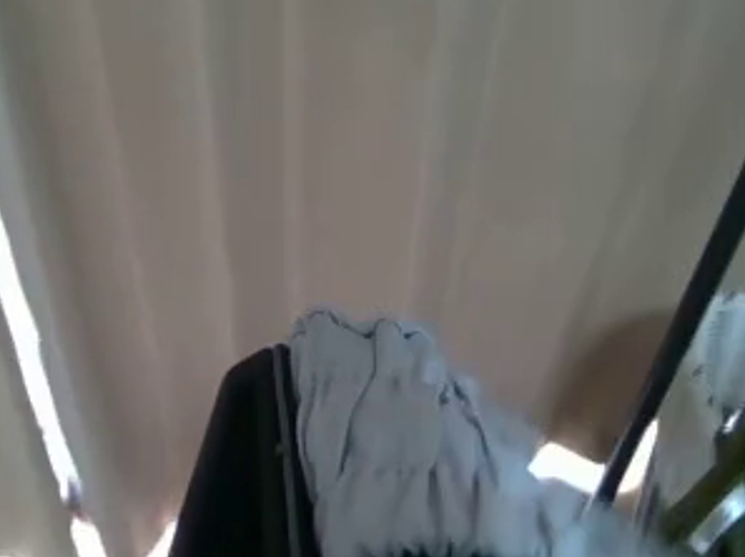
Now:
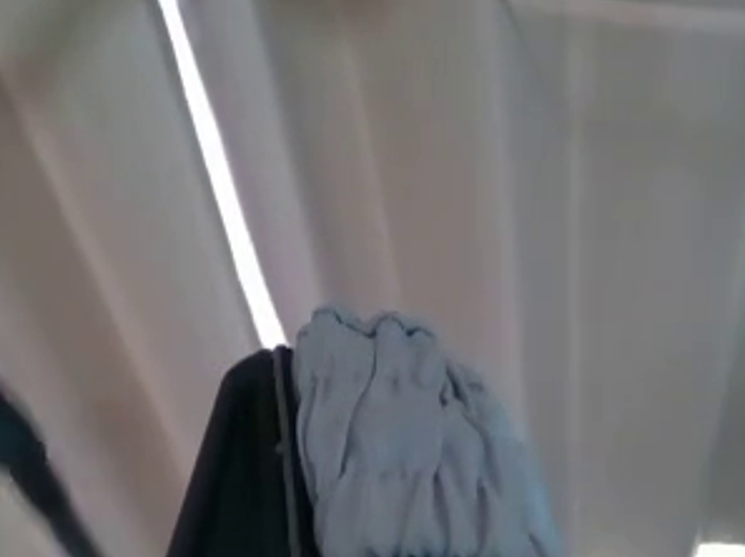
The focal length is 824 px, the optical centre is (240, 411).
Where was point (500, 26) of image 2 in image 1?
out of view
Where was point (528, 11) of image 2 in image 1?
out of view
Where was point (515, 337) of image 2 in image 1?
[221, 198]
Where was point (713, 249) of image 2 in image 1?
[408, 137]
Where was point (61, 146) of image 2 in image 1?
out of view
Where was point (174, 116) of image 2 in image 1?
out of view
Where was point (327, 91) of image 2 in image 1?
out of view
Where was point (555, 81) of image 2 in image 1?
out of view
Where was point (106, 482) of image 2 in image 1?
out of view
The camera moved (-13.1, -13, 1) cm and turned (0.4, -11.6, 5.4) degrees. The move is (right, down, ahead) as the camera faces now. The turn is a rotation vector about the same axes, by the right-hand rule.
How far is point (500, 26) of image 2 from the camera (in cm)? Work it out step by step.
Match in image 1: out of view, so can't triangulate
Depth ≈ 55.3 cm
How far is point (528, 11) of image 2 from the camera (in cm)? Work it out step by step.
Match in image 1: out of view, so can't triangulate
Depth ≈ 55.5 cm
